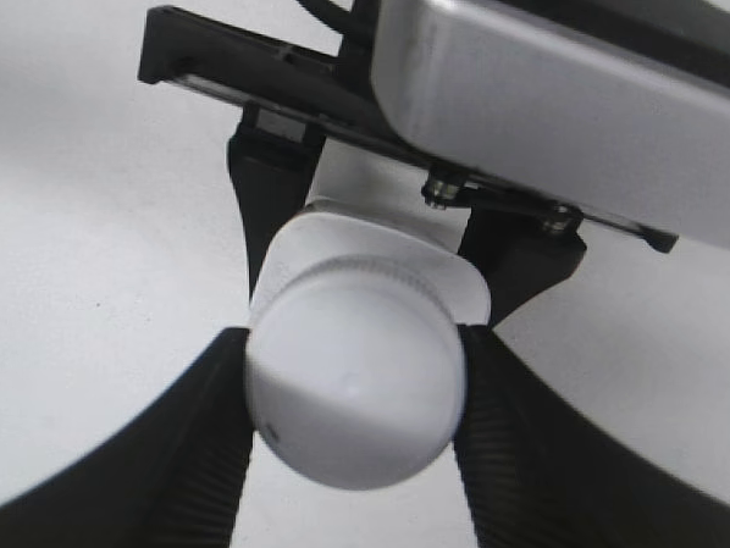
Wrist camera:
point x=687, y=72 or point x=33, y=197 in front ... point x=687, y=72
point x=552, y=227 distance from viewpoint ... 0.166 metres
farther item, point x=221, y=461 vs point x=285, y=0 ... point x=285, y=0
